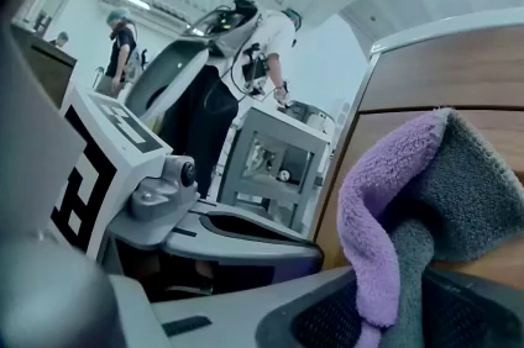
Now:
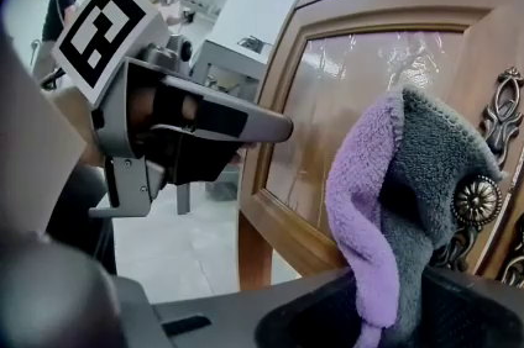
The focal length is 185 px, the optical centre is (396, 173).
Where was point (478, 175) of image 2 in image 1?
moved
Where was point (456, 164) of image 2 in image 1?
moved
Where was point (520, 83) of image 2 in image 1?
moved
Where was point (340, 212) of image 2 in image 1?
moved
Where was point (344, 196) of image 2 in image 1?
moved
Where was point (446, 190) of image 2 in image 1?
moved
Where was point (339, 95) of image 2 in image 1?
hidden
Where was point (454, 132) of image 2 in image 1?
moved
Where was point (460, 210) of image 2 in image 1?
moved
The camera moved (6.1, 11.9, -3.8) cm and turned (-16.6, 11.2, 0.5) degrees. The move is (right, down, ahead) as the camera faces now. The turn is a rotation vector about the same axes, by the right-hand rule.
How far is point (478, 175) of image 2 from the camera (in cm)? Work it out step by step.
Same point in image 1: it moved, so can't triangulate
Estimated depth ≈ 8.8 cm
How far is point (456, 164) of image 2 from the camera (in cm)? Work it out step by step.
Same point in image 1: it moved, so can't triangulate
Estimated depth ≈ 8.4 cm
